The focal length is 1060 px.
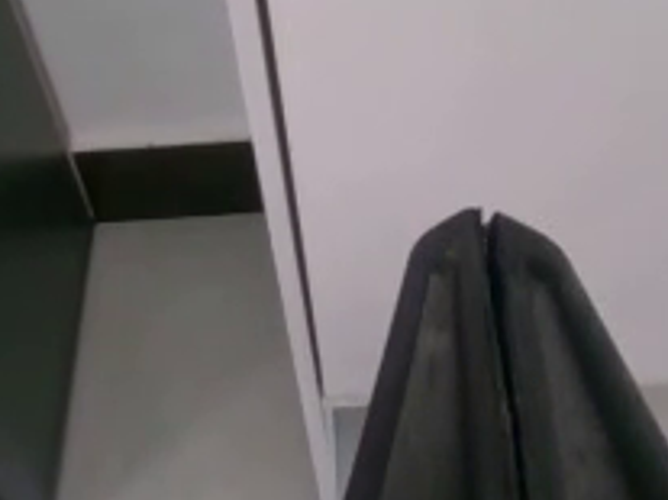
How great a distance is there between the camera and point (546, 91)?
28.6 centimetres

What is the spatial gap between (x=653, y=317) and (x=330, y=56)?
16.5cm

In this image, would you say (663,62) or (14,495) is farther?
(14,495)

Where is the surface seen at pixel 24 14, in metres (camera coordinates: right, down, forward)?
(-0.143, -0.109, 0.504)

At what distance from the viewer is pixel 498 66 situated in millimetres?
278

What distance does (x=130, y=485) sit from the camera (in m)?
0.492

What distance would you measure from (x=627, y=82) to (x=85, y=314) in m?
0.346

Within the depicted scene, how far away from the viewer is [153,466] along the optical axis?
1.631 feet

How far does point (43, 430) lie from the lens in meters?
0.478

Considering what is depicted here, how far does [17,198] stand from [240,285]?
0.127 metres

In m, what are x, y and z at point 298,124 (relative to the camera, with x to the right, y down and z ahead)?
(-0.009, -0.034, 0.292)

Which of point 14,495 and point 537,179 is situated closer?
point 537,179

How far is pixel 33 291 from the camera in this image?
1.595ft

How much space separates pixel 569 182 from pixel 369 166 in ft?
0.199

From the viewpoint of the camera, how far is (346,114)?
0.950ft

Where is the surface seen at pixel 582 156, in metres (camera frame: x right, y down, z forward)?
(0.072, -0.027, 0.305)

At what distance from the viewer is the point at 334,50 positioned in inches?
10.75

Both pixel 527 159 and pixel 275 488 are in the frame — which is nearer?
pixel 527 159

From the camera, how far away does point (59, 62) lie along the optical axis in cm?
52.3

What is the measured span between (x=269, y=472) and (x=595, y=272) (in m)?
0.208

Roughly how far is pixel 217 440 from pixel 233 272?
97 mm
